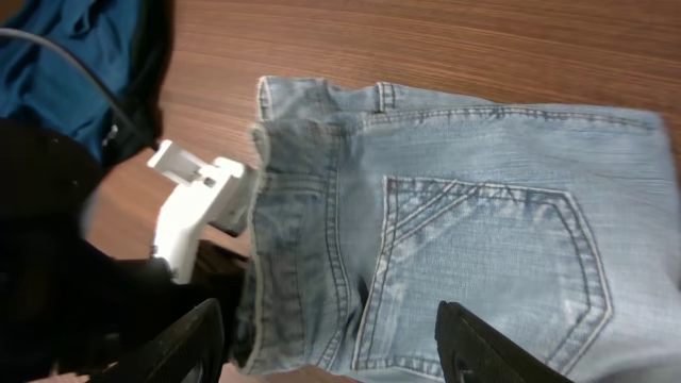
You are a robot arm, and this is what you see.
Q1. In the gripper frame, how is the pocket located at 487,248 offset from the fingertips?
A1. Right by 10.1 cm, down by 6.2 cm and forward by 12.5 cm.

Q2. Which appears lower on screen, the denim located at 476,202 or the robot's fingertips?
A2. The robot's fingertips.

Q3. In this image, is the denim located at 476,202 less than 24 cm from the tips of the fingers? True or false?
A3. True.

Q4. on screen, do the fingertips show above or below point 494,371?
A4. Above.

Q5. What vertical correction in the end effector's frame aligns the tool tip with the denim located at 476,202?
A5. Down by 3.8 cm.

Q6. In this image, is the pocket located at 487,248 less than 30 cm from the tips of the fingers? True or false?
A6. True.

